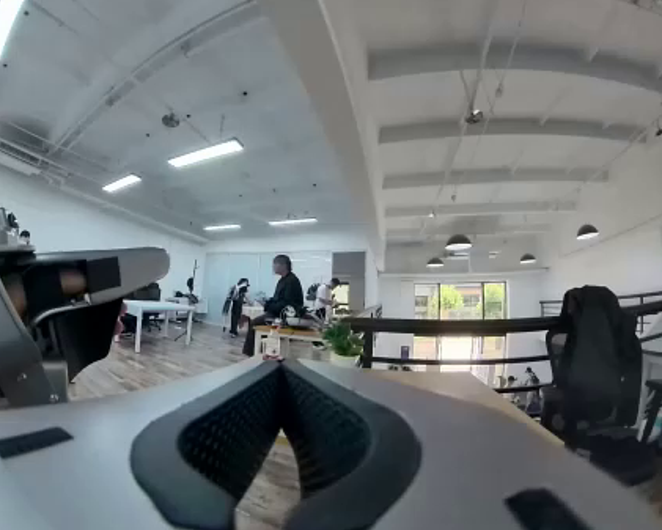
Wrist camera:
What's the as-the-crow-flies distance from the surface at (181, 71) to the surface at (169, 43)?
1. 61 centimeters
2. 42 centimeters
1
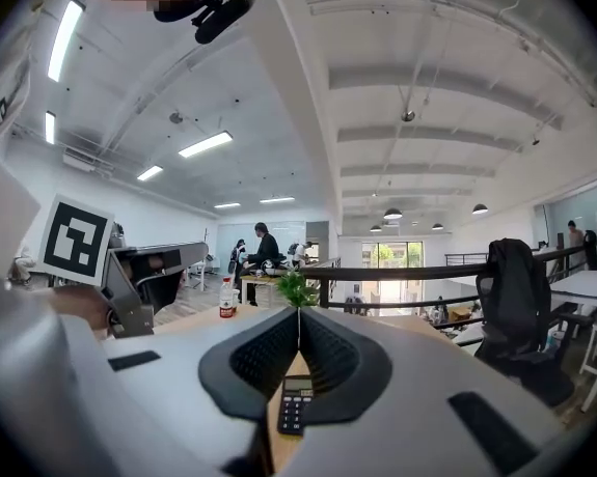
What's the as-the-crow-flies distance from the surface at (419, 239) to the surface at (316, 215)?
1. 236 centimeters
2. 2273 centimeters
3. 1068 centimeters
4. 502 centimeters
4
